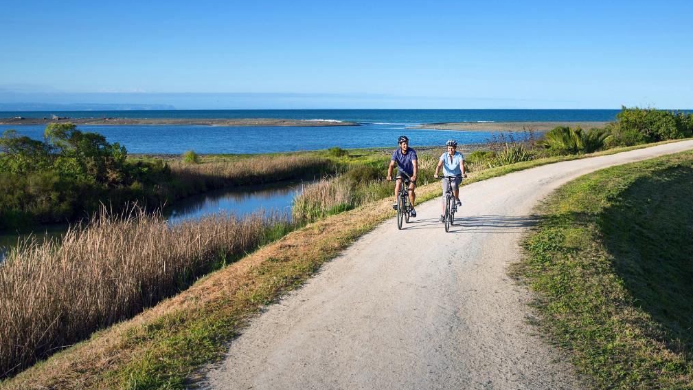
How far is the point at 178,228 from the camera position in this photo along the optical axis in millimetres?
15870

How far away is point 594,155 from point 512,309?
84.9 ft

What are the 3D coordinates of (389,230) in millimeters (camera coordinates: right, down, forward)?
(1021, 860, 13951)

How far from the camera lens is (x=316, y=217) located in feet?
68.0

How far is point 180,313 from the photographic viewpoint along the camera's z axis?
874 centimetres

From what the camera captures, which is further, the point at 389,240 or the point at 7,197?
the point at 7,197

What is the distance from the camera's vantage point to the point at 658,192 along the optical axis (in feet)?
64.9

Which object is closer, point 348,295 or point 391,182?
point 348,295

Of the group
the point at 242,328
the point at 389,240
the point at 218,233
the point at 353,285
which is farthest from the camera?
the point at 218,233

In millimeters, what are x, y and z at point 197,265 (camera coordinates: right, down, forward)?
(-3558, 1693, 13902)

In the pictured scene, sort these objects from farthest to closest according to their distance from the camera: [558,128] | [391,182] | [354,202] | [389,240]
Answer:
[558,128], [391,182], [354,202], [389,240]

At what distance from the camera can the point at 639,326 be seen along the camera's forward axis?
8.03 meters

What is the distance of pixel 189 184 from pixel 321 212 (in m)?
15.7

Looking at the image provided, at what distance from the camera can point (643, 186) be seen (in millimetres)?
20232

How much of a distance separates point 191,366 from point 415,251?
19.7 ft

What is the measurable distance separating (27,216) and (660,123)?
40.5 metres

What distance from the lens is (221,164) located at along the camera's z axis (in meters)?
39.7

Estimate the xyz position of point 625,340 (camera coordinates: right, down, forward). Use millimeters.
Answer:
(3617, 1881, 7487)

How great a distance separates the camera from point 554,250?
37.6 feet

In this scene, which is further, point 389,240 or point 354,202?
point 354,202

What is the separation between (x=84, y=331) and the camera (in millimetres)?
9849

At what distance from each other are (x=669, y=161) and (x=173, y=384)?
25582 millimetres

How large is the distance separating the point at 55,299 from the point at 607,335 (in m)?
8.62
